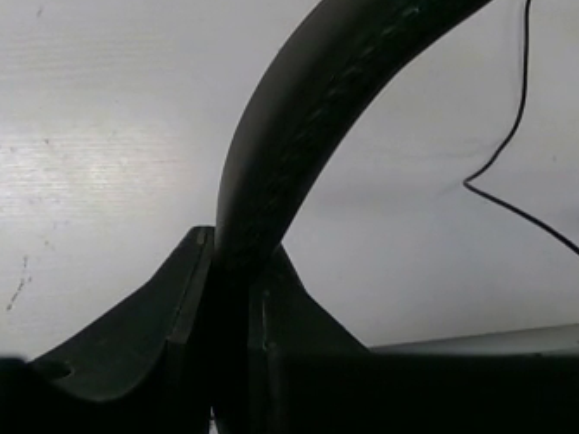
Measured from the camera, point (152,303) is 10 cm away.
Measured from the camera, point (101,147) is 50 cm away.
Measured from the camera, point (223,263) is 12 cm away.
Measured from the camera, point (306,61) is 10 cm away.
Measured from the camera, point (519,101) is 56 cm away.
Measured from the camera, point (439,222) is 55 cm away.
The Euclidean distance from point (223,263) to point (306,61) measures 4 cm.
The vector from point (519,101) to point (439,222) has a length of 12 cm.
